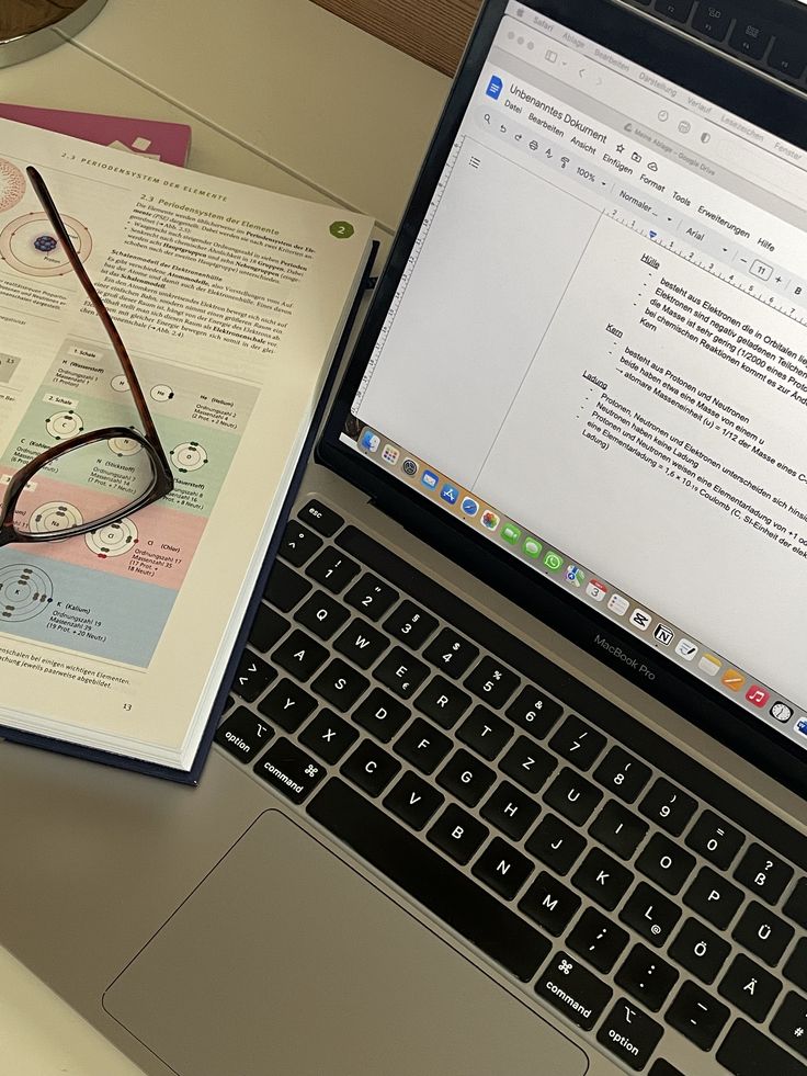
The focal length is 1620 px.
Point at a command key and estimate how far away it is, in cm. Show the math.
Position in the image: (290, 770)
Edges: (262, 755), (316, 785)
Size in the image = sqrt((316 - 262)^2 + (785 - 755)^2) = 62 px
Real size: about 2.1 cm
Depth = focal length * real size / size in the image = 1620 * 2.1 / 62 = 54.9 cm
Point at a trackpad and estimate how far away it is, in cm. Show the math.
Position in the image: (318, 978)
Edges: (150, 942), (584, 1054)
Size in the image = sqrt((584 - 150)^2 + (1054 - 942)^2) = 448 px
Real size: about 14.1 cm
Depth = focal length * real size / size in the image = 1620 * 14.1 / 448 = 51.0 cm
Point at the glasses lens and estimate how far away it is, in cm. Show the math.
Position in the image: (84, 486)
Edges: (14, 520), (150, 456)
Size in the image = sqrt((150 - 14)^2 + (520 - 456)^2) = 150 px
Real size: about 5.2 cm
Depth = focal length * real size / size in the image = 1620 * 5.2 / 150 = 56.2 cm
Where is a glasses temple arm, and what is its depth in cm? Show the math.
Position in the image: (98, 305)
Edges: (30, 165), (166, 465)
Size in the image = sqrt((166 - 30)^2 + (465 - 165)^2) = 329 px
Real size: about 12.0 cm
Depth = focal length * real size / size in the image = 1620 * 12.0 / 329 = 59.1 cm
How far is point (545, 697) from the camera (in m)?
0.56
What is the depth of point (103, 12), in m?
0.73
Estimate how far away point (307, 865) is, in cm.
52.6
